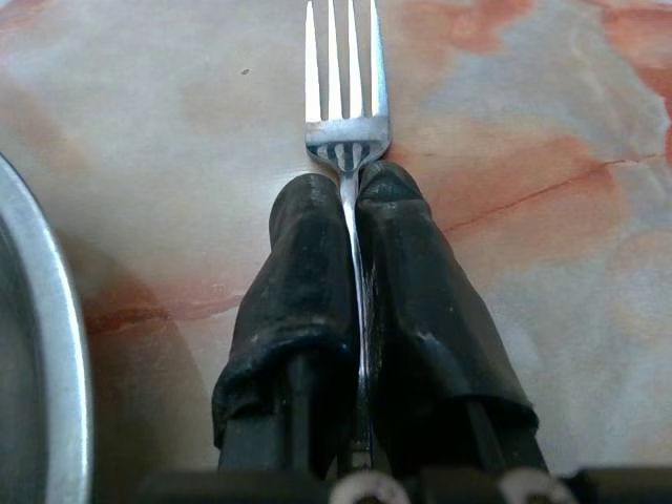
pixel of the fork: (348, 130)
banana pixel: No banana in this image.
